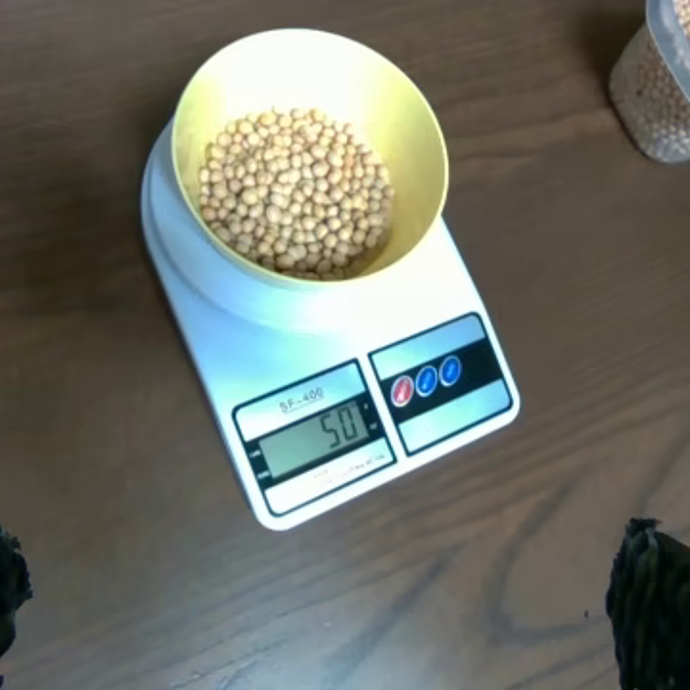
- From the jaws, how far left or right is the pale yellow bowl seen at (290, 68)?
- left by 1.5 cm
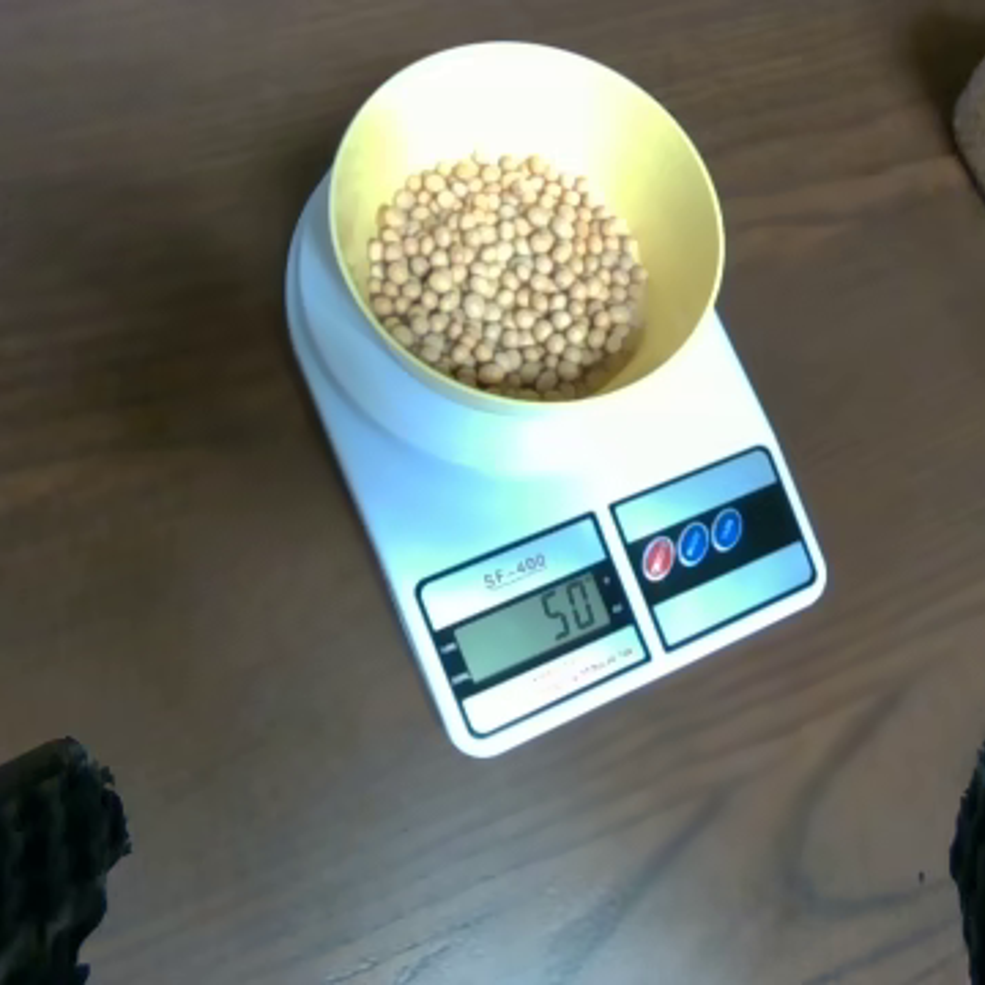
- From the jaws, how far left or right is the white scale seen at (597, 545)?
- right by 1.8 cm
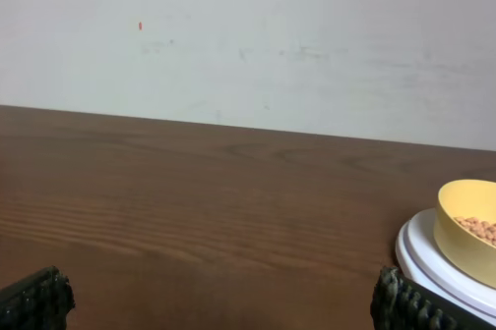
- From the jaws, how far left or right is the pale yellow bowl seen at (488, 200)?
- right by 26.8 cm
